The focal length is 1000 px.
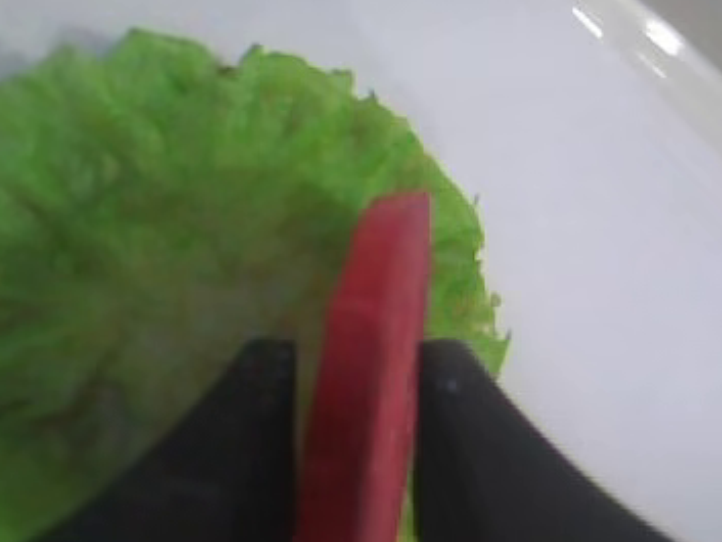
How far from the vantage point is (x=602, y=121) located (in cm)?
23.3

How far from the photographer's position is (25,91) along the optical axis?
0.175 meters

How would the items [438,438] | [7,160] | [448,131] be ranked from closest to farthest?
[438,438], [7,160], [448,131]

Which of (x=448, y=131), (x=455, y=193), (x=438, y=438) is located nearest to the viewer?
(x=438, y=438)

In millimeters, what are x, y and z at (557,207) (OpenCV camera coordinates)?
(46, -15, 231)

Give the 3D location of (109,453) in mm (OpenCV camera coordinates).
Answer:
(-46, 33, 184)

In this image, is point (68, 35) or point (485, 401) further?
point (68, 35)

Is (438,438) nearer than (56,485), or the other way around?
(438,438)

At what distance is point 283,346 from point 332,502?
2.0 cm

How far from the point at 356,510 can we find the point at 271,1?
0.397ft

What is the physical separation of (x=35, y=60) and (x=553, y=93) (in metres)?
0.113

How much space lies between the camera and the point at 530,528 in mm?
77

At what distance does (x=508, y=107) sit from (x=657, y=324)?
2.55 inches

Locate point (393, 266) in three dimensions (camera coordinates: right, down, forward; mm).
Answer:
(4, -1, 130)

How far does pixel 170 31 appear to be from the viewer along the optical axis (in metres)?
0.199

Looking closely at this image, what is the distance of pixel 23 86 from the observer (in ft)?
0.575

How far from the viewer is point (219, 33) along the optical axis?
202mm

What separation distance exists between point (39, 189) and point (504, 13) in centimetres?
11.0

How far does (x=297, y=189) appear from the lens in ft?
0.622

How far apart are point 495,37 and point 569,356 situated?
0.076 m

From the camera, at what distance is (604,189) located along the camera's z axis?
9.24 inches

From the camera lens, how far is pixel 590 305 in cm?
23.6
